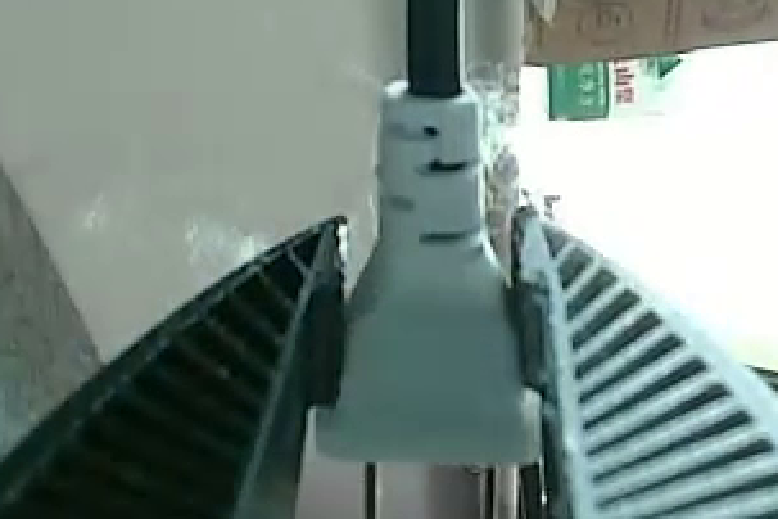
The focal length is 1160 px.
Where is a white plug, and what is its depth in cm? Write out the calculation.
Pixel: (435, 394)
Opposite edges: (426, 98), (426, 461)
Span in the image = 461 − 98 = 363 px
Real span ≈ 3.9 cm
Depth = focal length × real span ÷ span in the image = 1160 × 3.9 ÷ 363 = 12.5 cm
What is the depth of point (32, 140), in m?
0.574
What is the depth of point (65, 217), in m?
0.621
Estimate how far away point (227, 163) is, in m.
0.596
